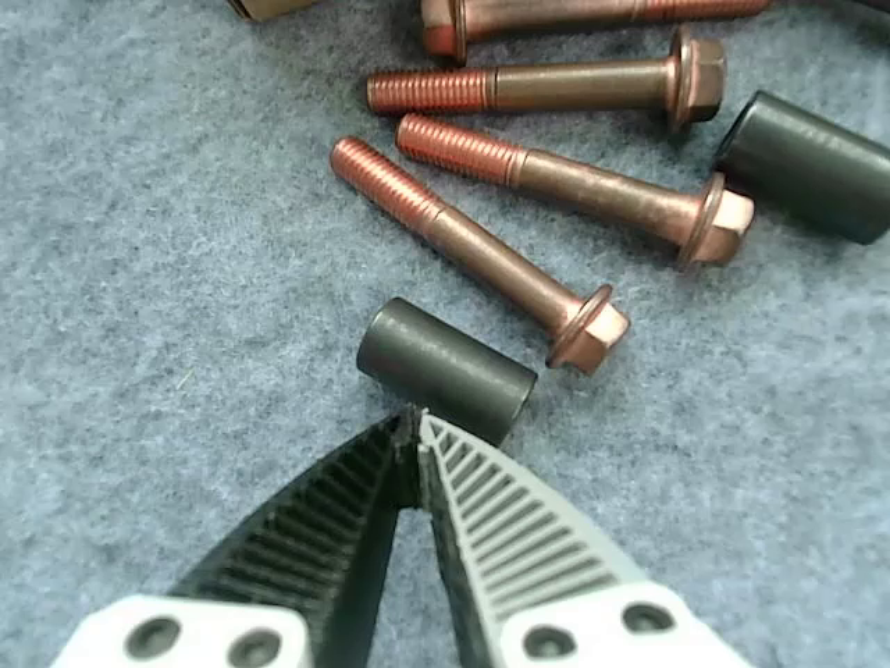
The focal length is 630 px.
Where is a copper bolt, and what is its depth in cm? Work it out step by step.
Position in the image: (709, 223)
Edges: (451, 170), (747, 228)
Size in the image = sqrt((747 - 451)**2 + (228 - 170)**2) = 302 px
Actual size ~ 6.3 cm
Depth = focal length * actual size / size in the image = 630 * 6.3 / 302 = 13.1 cm
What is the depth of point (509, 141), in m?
0.142
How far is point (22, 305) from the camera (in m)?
0.153
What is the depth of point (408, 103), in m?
0.139
